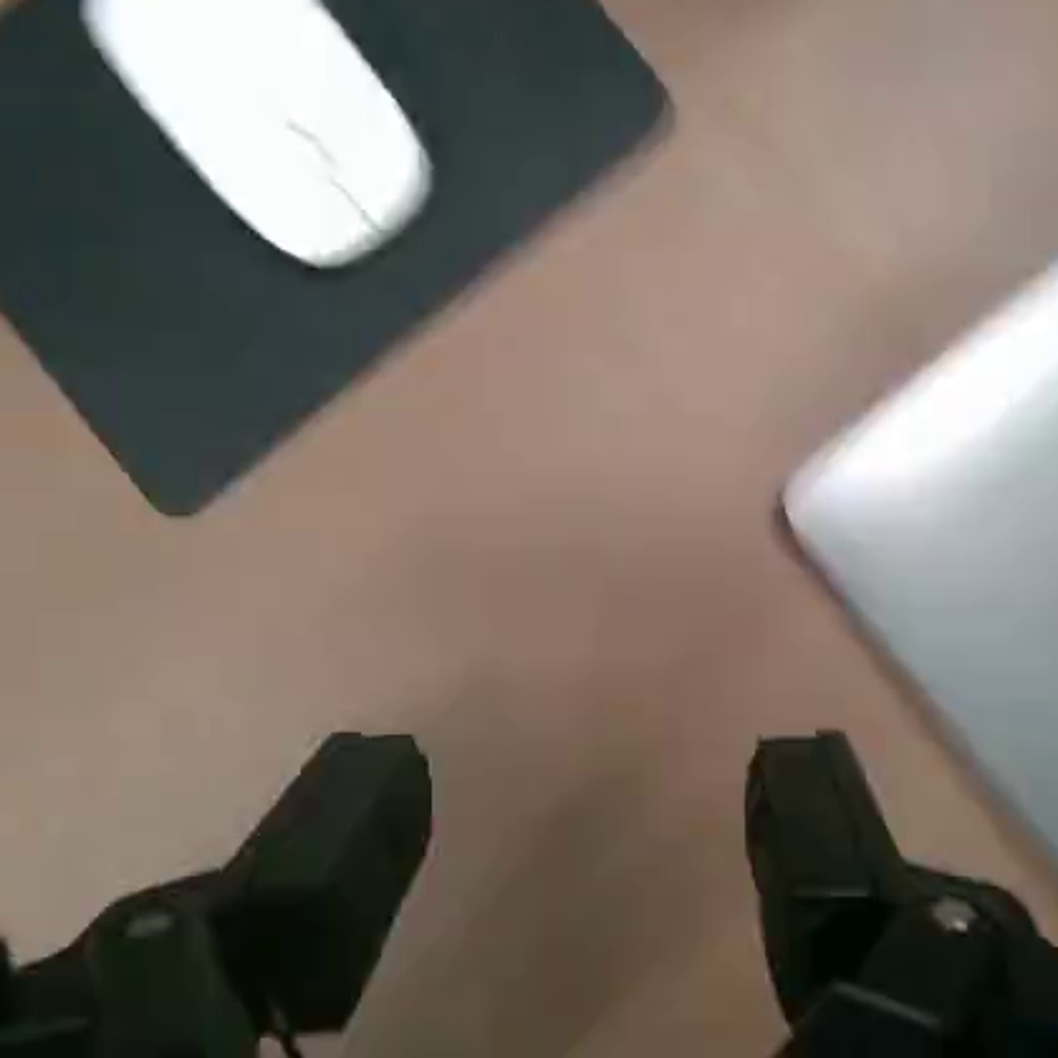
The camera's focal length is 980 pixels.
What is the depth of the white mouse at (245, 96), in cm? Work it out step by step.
True size ≈ 6.1 cm
Edges: (176, 150), (340, 24)
Size in pixels = sqrt((340 - 176)^2 + (150 - 24)^2) = 207 px
Distance = focal length * true size / size in pixels = 980 * 6.1 / 207 = 28.9 cm
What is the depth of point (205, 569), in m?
0.309
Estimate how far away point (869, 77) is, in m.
0.298
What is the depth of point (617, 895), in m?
0.309
